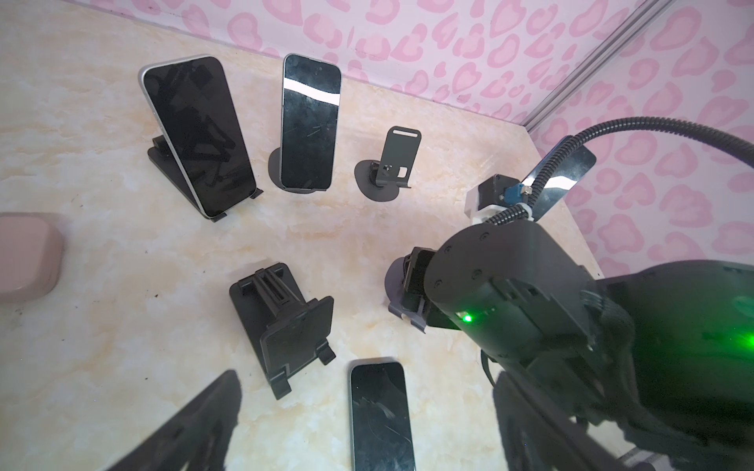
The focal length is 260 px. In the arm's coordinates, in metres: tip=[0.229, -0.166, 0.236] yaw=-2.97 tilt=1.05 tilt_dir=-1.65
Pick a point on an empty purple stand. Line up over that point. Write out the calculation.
Empty purple stand: at (393, 281)
Where the gripper would land: (281, 397)
Gap right in the picture ≈ 0.141 m
Gap up in the picture ≈ 0.138 m
Picture right, in the arm's axes = (cos(yaw), sin(yaw)) = (cos(-2.97), sin(-2.97)) = (-0.985, -0.171)
Picture up, in the arm's axes = (-sin(yaw), cos(yaw)) = (0.171, -0.985)
Move = gap right * picture right + gap up * picture up = 0.141 * (-0.985, -0.171) + 0.138 * (0.171, -0.985) = (-0.115, -0.160) m
Target = tip + move = (0.229, -0.166) + (-0.115, -0.160) = (0.114, -0.326) m
Distance to move = sqrt((-0.115)^2 + (-0.160)^2) = 0.197 m
Lined up before the move (within 0.02 m)? 0.197 >= 0.02, so no
